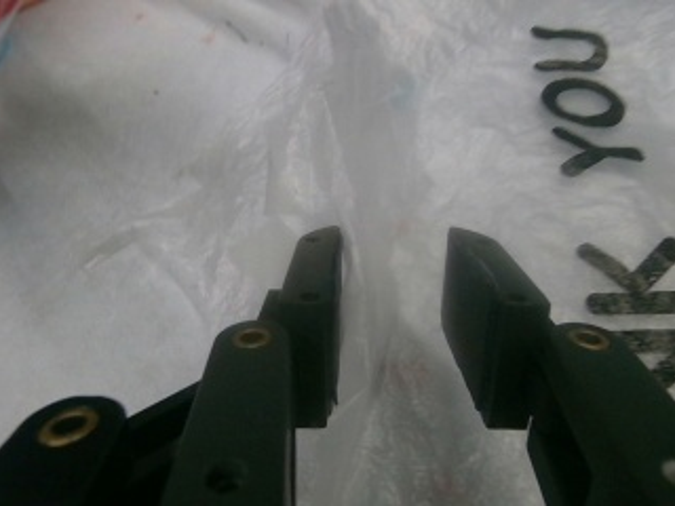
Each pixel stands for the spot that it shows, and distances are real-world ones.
Query: If I drew a straight line from the spot at (344, 106) to the spot at (123, 74), how long would it be?
Result: Approximately 10.1 centimeters.
Query: Tell me which of the bag at pixel (365, 127) and the spot at (475, 351) sits nearer to the lens.
Result: The spot at (475, 351).
Query: camera to the spot at (123, 74) longer than camera to the spot at (344, 106)?
Result: Yes.
Query: what's the real distance the bag at pixel (365, 127) to the spot at (475, 351)
Result: Approximately 9.8 centimeters.
